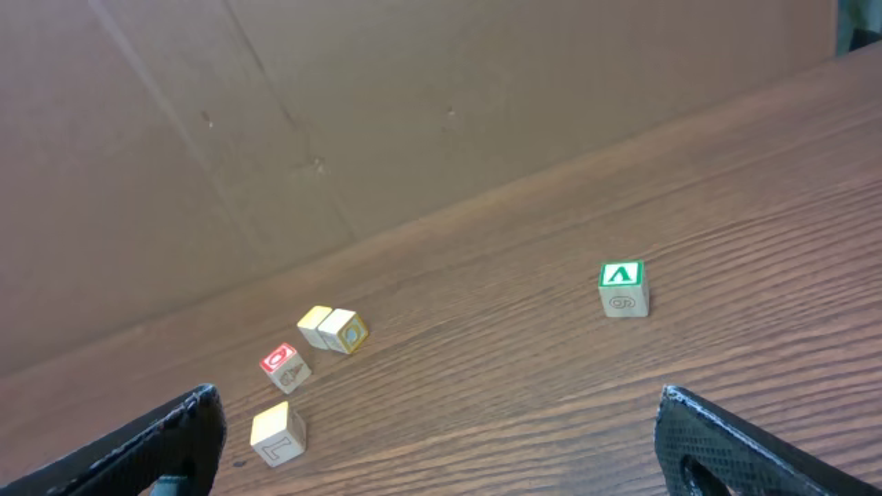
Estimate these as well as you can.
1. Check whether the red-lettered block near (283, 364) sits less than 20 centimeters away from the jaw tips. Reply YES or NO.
NO.
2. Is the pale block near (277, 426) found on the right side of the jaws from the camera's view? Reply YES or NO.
NO.
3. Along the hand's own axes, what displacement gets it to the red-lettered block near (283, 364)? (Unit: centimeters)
The hand-frame displacement from the fingertips to the red-lettered block near (283, 364) is 14.4 centimeters left, 19.9 centimeters down and 25.6 centimeters forward.
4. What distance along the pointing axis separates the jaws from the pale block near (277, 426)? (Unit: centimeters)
In the pointing direction, the distance still to close between the jaws and the pale block near (277, 426) is 18.0 centimeters.
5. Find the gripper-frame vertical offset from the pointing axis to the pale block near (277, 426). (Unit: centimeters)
The tool-frame vertical offset from the gripper line to the pale block near (277, 426) comes out to 19.6 centimeters down.
